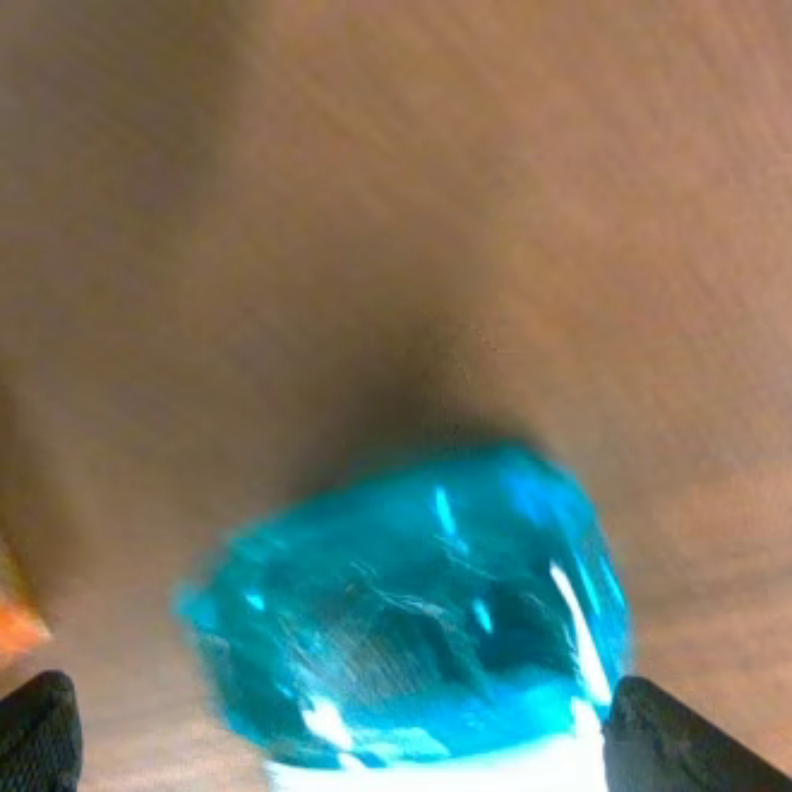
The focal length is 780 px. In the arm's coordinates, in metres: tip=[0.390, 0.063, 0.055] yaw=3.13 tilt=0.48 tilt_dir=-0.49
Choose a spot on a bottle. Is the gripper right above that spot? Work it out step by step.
Bottle: pixel (406, 615)
Going straight down, the gripper lands at: (469, 558)
Offset right in the picture ~ -0.012 m
Offset up in the picture ~ -0.014 m
Picture right, in the arm's axes = (cos(yaw), sin(yaw)) = (cos(3.13), sin(3.13)) = (-1.000, 0.012)
Picture up, in the arm's axes = (-sin(yaw), cos(yaw)) = (-0.012, -1.000)
Move = offset right * picture right + offset up * picture up = -0.012 * (-1.000, 0.012) + (-0.014) * (-0.012, -1.000) = (0.012, 0.014) m
New position = tip + move = (0.390, 0.063) + (0.012, 0.014) = (0.402, 0.077) m
Length of the move = sqrt(0.012**2 + 0.014**2) = 0.018 m
Lined up (within 0.02 m)? 0.018 < 0.02, so yes
